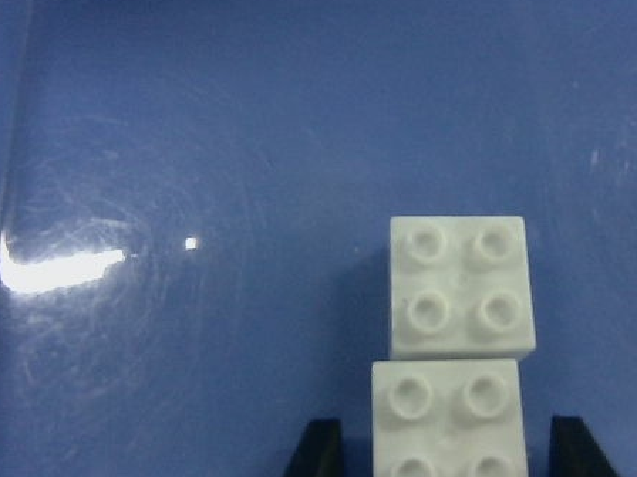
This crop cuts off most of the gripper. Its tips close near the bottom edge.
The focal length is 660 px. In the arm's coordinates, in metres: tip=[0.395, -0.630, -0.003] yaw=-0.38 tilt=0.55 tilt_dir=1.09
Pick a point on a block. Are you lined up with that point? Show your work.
Block: pixel (448, 416)
Where the gripper would land: (441, 454)
Offset right in the image ≈ -0.001 m
Offset up in the image ≈ 0.005 m
Image right, in the arm's axes = (cos(yaw), sin(yaw)) = (cos(-0.38), sin(-0.38)) = (0.929, -0.371)
Image up, in the arm's axes = (-sin(yaw), cos(yaw)) = (0.371, 0.929)
Move = offset right × image right + offset up × image up = -0.001 × (0.929, -0.371) + 0.005 × (0.371, 0.929) = (0.001, 0.005) m
Target = tip + move = (0.395, -0.630) + (0.001, 0.005) = (0.396, -0.625) m
Length of the move = √(0.001² + 0.005²) = 0.005 m
Lined up (within 0.02 m)? 0.005 < 0.02, so yes
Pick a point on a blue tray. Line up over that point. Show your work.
Blue tray: pixel (201, 78)
Where the gripper would land: (441, 454)
Offset right in the image ≈ -0.066 m
Offset up in the image ≈ 0.103 m
Image right, in the arm's axes = (cos(yaw), sin(yaw)) = (cos(-0.38), sin(-0.38)) = (0.929, -0.371)
Image up, in the arm's axes = (-sin(yaw), cos(yaw)) = (0.371, 0.929)
Move = offset right × image right + offset up × image up = -0.066 × (0.929, -0.371) + 0.103 × (0.371, 0.929) = (-0.023, 0.120) m
Target = tip + move = (0.395, -0.630) + (-0.023, 0.120) = (0.372, -0.510) m
Length of the move = √((-0.023)² + 0.120²) = 0.122 m
Lined up before moving (within 0.02 m)? 0.122 ≥ 0.02, so no
